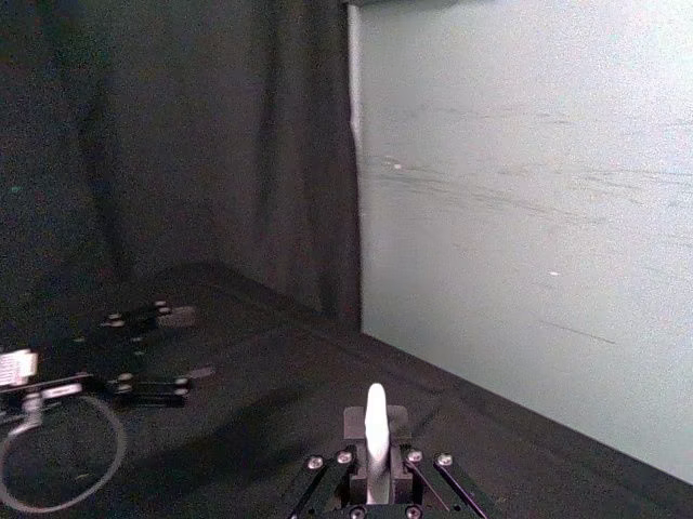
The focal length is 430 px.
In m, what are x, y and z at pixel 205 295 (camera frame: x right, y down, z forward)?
(-0.241, 0.061, 0.731)

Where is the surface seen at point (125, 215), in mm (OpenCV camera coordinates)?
(-396, -80, 760)

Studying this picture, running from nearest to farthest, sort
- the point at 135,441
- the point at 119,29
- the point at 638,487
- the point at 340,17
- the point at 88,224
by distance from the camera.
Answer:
1. the point at 638,487
2. the point at 135,441
3. the point at 119,29
4. the point at 88,224
5. the point at 340,17

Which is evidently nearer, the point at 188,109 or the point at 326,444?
the point at 326,444

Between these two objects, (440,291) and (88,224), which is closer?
(88,224)

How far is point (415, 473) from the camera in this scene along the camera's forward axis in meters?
0.131

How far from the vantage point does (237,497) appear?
0.364 m

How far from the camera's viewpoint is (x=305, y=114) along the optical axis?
0.843 meters

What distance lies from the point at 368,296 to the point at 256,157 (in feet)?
1.341

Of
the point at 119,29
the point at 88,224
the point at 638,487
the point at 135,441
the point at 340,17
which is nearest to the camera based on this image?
the point at 638,487

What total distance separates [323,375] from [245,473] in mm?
155

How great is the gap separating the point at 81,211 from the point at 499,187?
70.3 centimetres

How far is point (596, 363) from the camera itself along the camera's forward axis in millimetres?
696

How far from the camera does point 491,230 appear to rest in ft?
2.477

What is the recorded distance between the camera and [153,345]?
59.3cm

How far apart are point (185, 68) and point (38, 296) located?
18.06 inches

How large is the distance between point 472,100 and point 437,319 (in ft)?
1.421

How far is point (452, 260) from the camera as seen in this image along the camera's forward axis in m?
0.826

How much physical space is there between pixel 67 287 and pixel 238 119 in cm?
42.5

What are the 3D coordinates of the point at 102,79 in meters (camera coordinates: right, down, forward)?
(-0.384, -0.285, 0.665)

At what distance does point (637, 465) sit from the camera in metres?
0.381

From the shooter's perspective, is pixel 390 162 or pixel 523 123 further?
pixel 390 162

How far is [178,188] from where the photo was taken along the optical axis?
799 mm
